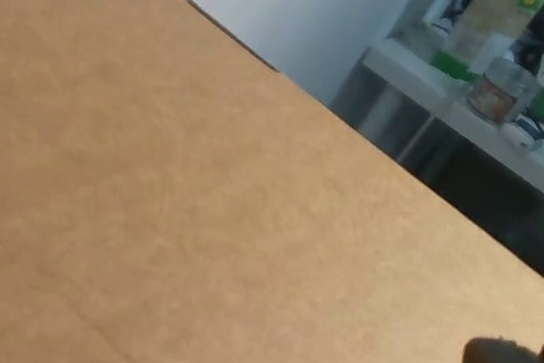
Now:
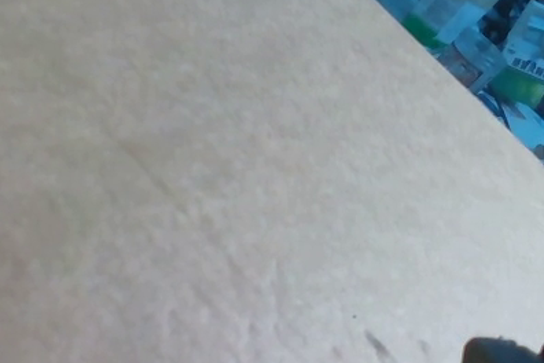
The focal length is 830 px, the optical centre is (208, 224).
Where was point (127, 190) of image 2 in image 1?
[90, 360]
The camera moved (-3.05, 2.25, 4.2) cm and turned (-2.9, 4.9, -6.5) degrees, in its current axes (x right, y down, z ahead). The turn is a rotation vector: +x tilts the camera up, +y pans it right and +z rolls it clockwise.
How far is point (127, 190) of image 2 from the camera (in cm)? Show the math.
Same point in image 1: (90, 360)
Lens distortion: small
Without the rotation = (90, 360) rotated by (2.9, -4.9, 6.5) degrees = (5, 301)
Parallax in x = 5 - 127 = -122 px
Pixels from centre = 5 - 208 = -203 px
Depth = (focal length * move right - pixels from centre * move ahead) / parallax = (830 * (-3.05) - (-203) * 4.2) / (-122) = (-2531.5 - (-852.6)) / (-122) = -1678.9 / (-122) = 13.8 cm
